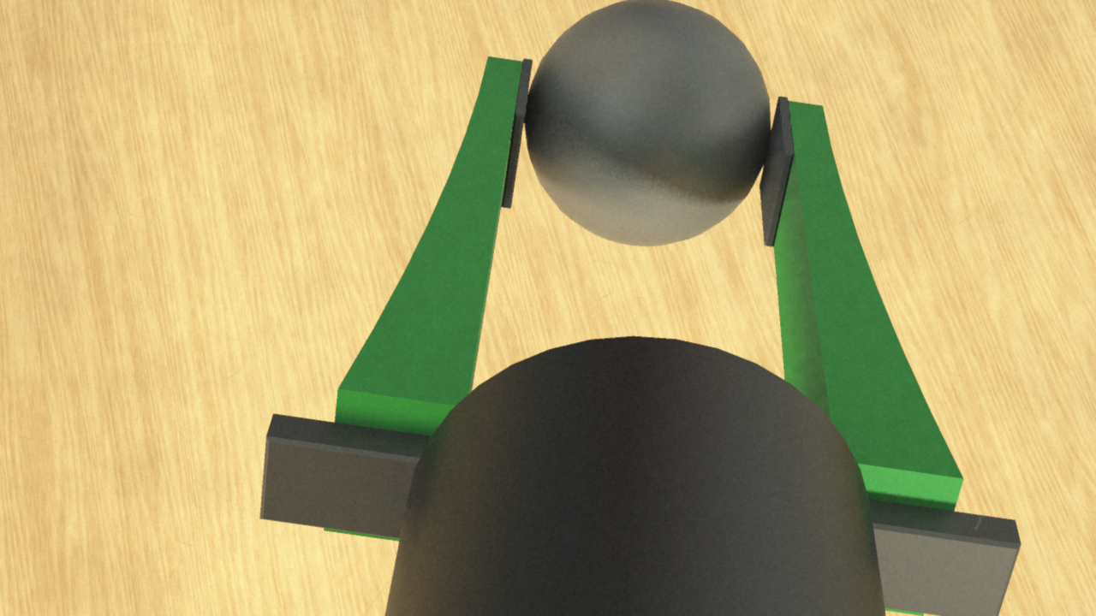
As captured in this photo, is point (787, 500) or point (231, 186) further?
point (231, 186)

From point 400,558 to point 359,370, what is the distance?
0.032m

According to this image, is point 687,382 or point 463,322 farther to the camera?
point 463,322

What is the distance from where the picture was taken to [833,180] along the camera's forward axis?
321 millimetres

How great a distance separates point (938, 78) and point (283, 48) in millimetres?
536

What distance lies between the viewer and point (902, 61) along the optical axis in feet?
5.416

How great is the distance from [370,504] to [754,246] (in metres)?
1.329

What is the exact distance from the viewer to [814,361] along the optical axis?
0.908 feet

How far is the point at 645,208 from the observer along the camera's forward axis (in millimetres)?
337

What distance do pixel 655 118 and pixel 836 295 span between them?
5.7cm

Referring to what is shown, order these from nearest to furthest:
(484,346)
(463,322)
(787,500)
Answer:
(787,500) < (463,322) < (484,346)

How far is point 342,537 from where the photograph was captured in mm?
1445

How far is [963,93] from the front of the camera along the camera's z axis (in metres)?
1.633

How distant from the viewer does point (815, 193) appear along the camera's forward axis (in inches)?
12.44

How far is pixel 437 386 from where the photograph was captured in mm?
251

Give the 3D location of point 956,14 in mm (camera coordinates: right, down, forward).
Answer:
(338, -243, 1674)

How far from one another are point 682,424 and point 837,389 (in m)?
0.051

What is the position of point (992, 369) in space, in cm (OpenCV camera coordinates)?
(33.1, 4.6, 150.5)

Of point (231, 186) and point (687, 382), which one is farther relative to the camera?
point (231, 186)

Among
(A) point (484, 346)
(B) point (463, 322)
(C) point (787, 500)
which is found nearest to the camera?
(C) point (787, 500)

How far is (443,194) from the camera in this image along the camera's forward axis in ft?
0.978

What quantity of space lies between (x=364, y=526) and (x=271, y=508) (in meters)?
0.012

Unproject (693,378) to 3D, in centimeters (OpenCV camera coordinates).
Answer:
(1.6, 0.8, 22.7)
